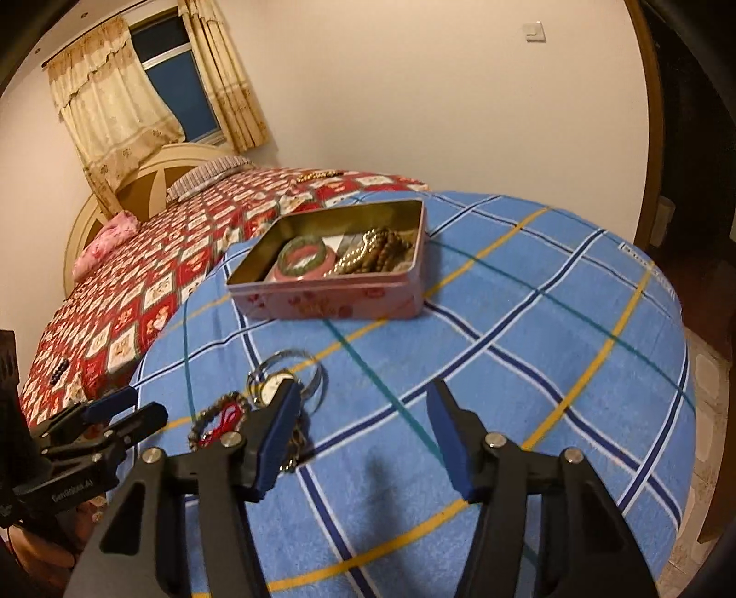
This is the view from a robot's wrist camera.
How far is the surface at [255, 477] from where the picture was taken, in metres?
0.062m from the camera.
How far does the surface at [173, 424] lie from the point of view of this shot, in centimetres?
Roughly 20.2cm.
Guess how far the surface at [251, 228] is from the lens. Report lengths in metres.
About 0.502m from the camera.
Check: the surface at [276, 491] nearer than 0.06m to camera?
no
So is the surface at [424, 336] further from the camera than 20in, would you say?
no
